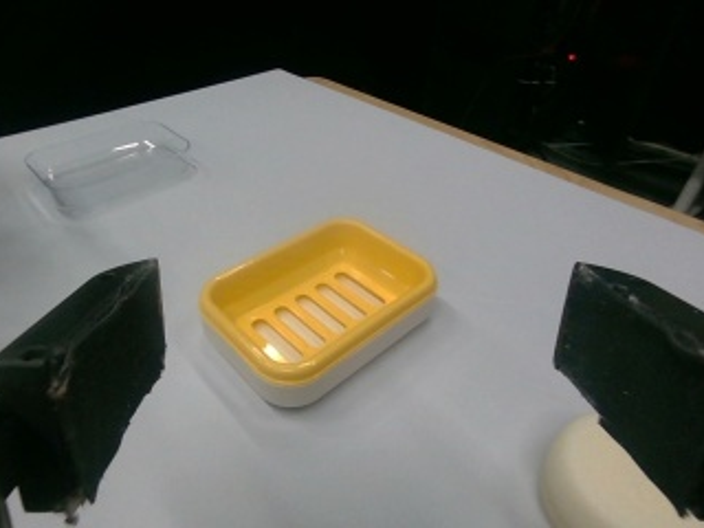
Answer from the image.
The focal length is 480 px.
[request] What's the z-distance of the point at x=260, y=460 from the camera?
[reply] ~234 millimetres
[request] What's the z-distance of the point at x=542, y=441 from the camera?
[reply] ~255 millimetres
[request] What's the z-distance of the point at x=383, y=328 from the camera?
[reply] ~268 millimetres
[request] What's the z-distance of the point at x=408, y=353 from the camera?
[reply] ~295 millimetres
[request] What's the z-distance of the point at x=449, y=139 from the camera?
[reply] ~544 millimetres
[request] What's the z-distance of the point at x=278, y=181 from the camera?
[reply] ~452 millimetres
